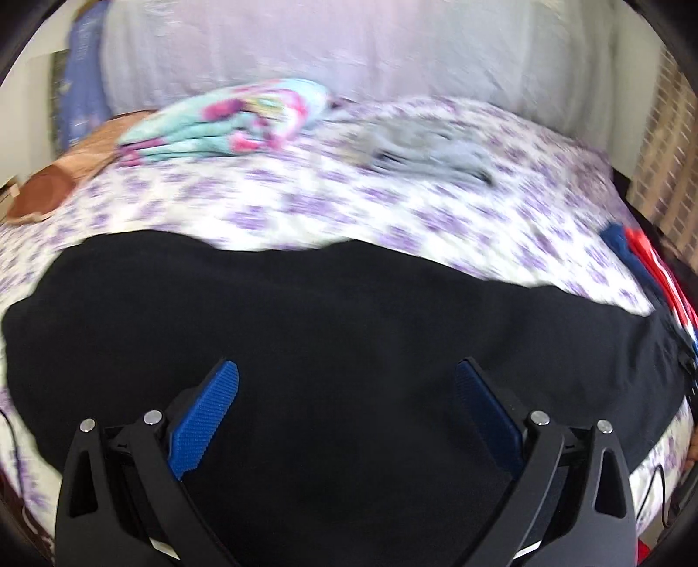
> Which is at a greater distance from the camera, pixel (287,142) or pixel (325,229)? Tell me briefly.
pixel (287,142)
> Which is closer: the bed seen at (306,205), the folded grey garment seen at (428,153)? Tell me briefly.
The bed is closest.
> Compared to pixel (451,496), how much farther from the lens is pixel (350,247)? Tell me briefly.
Approximately 119 millimeters.
> How much distance lies between the black knit pants seen at (349,327) and the bed seen at (306,205), point to point? Tell me briefly.
Somewhere around 186 millimeters.
> Which one is more distant from the lens: pixel (550,219) or the black knit pants seen at (349,327)? Tell me briefly.
The more distant is pixel (550,219).
> Range to pixel (425,254)? Tell me briefly.
The camera is 243 millimeters from pixel (425,254).
> Give me the depth of pixel (337,144). Tell me briefly.
The depth is 495 millimeters.
